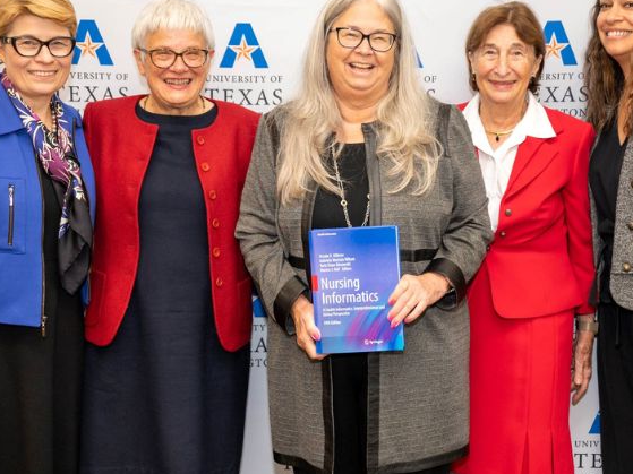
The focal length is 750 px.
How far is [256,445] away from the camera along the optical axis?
122 inches

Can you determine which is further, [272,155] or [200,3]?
[200,3]

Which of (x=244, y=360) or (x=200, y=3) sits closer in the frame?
(x=244, y=360)

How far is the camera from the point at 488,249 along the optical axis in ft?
7.01

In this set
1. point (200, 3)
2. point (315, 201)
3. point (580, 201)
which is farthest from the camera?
point (200, 3)

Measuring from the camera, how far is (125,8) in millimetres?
2934

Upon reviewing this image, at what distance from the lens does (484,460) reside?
2.27 m

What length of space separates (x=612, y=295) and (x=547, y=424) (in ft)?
1.41

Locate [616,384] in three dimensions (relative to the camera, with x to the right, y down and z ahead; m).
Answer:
(0.93, 0.46, 2.30)

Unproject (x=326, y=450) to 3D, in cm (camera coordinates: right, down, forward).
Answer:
(3, 54, 191)

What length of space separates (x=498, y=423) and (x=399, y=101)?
100cm

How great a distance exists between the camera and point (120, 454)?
2.24 meters

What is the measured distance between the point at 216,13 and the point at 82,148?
96 centimetres

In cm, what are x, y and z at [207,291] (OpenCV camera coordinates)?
(-31, 15, 218)

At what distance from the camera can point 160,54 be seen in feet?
6.97

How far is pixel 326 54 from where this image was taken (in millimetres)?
2016

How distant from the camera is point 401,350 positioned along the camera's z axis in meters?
1.88

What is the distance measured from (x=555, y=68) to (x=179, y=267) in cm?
165

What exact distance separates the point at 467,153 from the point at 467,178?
74 millimetres

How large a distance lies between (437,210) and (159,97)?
862mm

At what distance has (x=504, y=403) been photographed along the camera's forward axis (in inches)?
87.4

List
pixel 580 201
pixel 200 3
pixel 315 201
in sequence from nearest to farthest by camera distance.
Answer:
pixel 315 201 < pixel 580 201 < pixel 200 3
